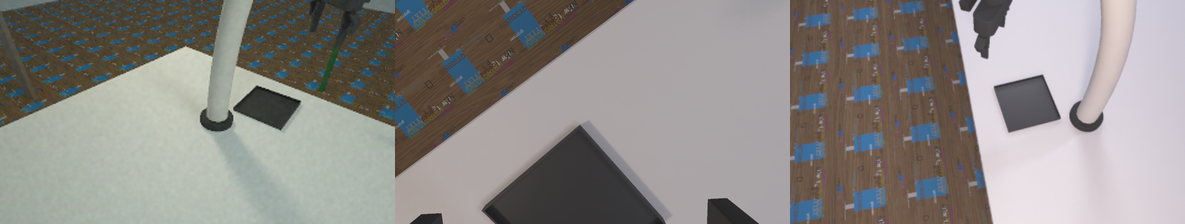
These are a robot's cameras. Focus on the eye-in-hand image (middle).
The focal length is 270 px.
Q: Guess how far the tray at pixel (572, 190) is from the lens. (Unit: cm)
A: Close to 30.9 cm.
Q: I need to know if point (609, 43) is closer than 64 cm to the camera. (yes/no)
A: Yes.
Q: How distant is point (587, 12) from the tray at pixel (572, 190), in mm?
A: Close to 834 mm.
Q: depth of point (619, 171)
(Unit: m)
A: That's 0.298 m.
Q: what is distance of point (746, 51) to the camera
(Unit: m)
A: Depth: 0.290 m.
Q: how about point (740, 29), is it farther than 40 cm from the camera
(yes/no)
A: No.
